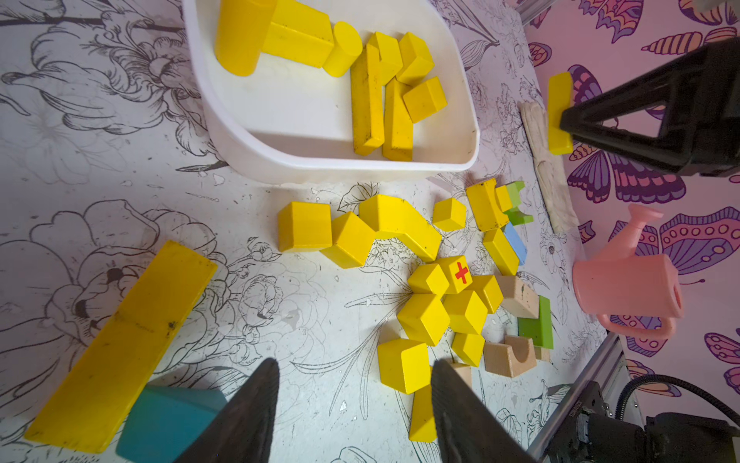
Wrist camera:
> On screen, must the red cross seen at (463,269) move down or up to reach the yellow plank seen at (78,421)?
Down
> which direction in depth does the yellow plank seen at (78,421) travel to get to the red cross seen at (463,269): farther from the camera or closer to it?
Farther
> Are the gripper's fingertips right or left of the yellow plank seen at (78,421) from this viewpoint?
Right
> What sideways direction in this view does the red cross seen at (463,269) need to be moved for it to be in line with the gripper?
Left
